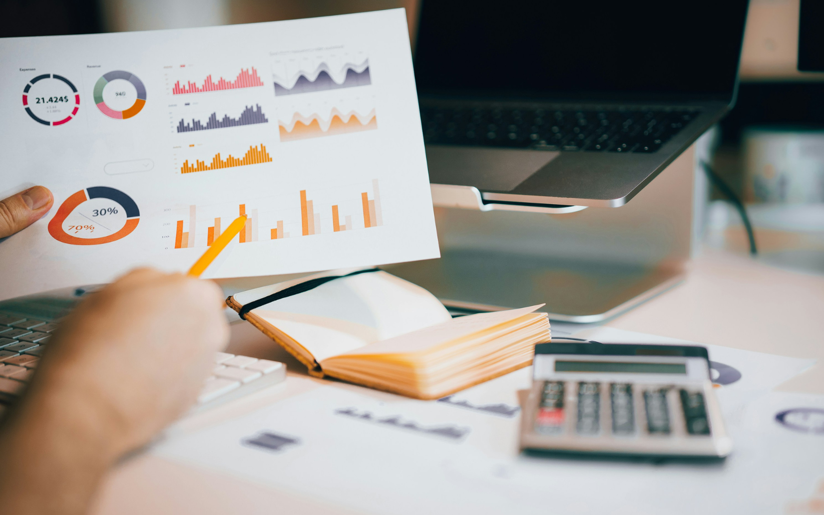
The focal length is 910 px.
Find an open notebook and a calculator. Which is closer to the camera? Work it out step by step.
Open notebook: pixel (390, 333), depth: about 66.3 cm
Calculator: pixel (623, 401), depth: about 53.2 cm
Comparison: 53.2 < 66.3
Closer to the camera: calculator
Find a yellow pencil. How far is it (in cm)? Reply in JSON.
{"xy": [217, 246], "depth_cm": 61.8}
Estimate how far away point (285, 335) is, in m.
0.647
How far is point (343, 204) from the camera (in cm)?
70.3
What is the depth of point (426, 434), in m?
0.545
